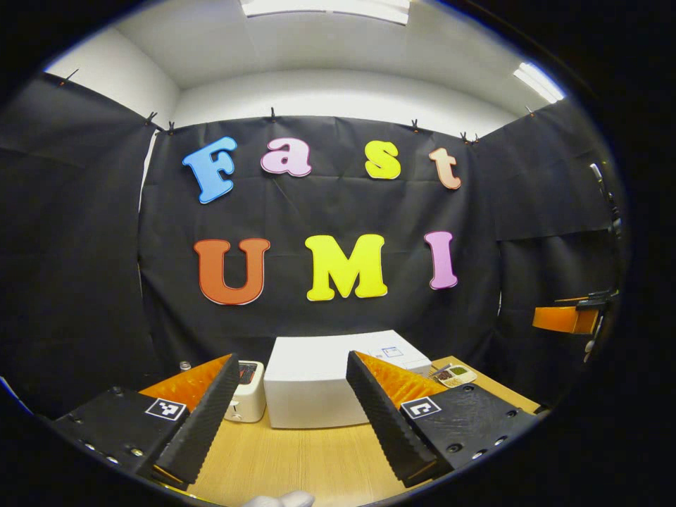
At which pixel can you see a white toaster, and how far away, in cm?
[248, 394], 41.7 cm

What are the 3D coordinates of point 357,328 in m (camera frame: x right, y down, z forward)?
(0.091, 0.354, 0.896)

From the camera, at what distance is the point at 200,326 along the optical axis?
714 mm

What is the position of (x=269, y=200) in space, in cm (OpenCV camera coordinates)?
(-27.3, -24.8, 86.0)

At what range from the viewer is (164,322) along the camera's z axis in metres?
0.667

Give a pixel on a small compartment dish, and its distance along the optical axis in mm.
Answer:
[453, 374], 630 mm

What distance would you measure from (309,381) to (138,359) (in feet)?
2.392

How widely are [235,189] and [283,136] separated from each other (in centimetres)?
38.0

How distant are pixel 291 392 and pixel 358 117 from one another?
1.328 meters

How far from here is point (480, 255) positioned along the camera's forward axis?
37.71 inches

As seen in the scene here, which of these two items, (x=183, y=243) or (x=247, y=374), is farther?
(x=183, y=243)

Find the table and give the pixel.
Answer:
[299, 458]

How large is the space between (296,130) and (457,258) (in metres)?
1.029

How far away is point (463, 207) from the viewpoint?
0.989 m

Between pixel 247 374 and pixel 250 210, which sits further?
pixel 250 210

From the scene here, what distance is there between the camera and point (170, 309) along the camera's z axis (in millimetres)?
667

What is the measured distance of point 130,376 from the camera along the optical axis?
17.71 inches

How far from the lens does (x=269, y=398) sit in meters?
0.379

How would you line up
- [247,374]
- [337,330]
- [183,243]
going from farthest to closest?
[337,330] > [183,243] > [247,374]

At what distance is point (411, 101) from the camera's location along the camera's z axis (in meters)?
1.088
